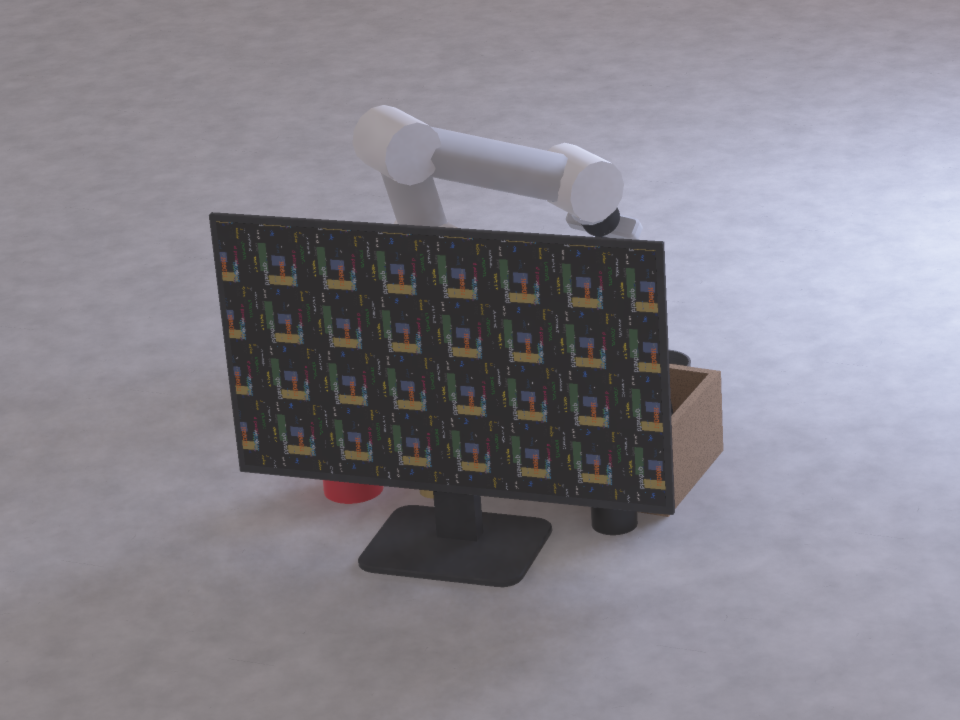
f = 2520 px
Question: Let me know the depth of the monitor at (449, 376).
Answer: ~3.13 metres

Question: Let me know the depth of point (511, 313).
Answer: ~3.06 metres

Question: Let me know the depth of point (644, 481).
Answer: ~3.10 metres

